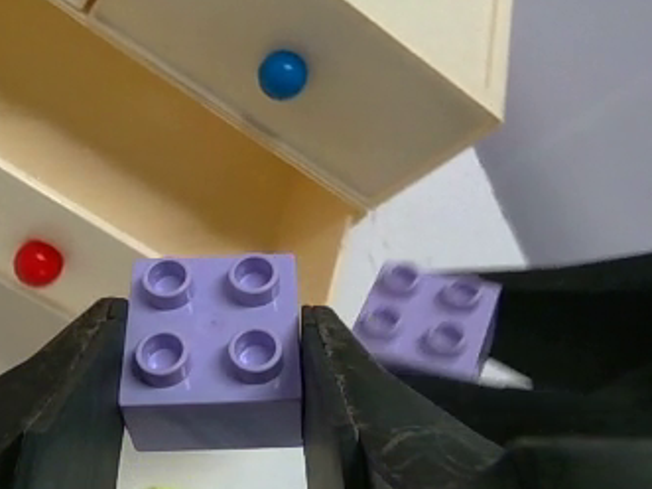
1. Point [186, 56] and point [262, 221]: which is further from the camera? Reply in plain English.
Point [262, 221] is further away.
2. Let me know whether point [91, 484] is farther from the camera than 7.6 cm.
yes
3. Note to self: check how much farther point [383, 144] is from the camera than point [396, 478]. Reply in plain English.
It's 25.7 cm deeper.
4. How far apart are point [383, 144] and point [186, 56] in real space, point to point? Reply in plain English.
It comes to 8.9 cm.
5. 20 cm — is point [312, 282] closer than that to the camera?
no
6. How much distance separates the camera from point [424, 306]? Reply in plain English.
Its depth is about 20.2 cm.
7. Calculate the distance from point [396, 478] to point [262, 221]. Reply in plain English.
It's about 35.4 cm.
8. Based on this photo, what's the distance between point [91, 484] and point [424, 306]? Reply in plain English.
~11.1 cm
